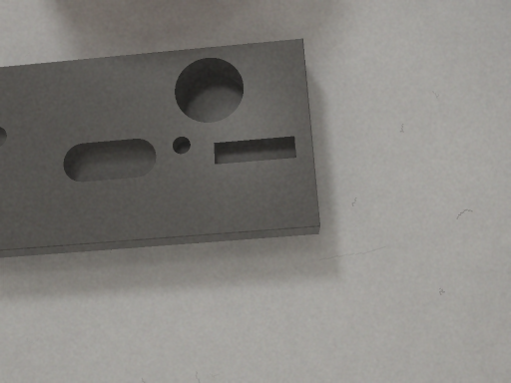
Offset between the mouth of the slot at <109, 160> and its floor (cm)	1
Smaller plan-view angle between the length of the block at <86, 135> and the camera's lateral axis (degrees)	4
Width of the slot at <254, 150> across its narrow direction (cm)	1
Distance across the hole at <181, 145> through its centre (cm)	1
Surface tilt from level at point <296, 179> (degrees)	0
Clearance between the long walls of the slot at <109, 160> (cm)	2
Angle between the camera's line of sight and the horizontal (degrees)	76
